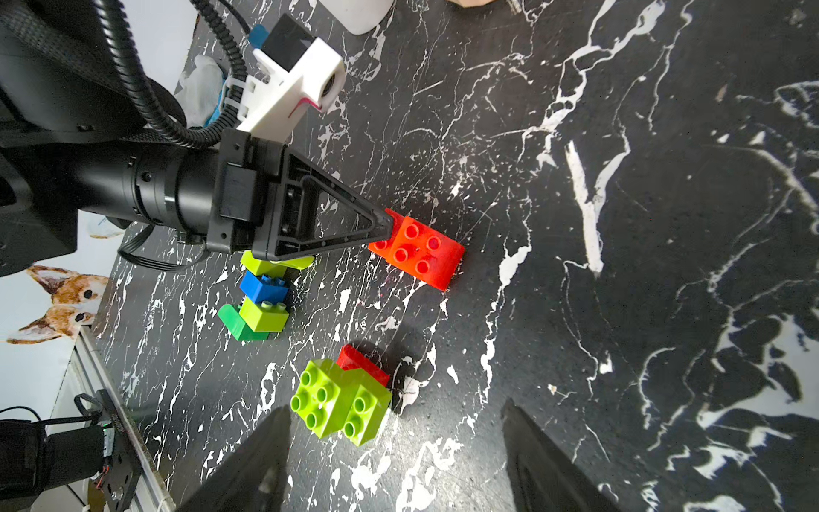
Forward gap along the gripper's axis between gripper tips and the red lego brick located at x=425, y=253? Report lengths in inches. roughly 4.4 in
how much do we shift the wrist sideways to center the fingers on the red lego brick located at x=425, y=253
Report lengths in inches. right 0.7 in
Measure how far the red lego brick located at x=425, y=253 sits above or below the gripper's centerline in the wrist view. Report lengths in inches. up 0.2 in
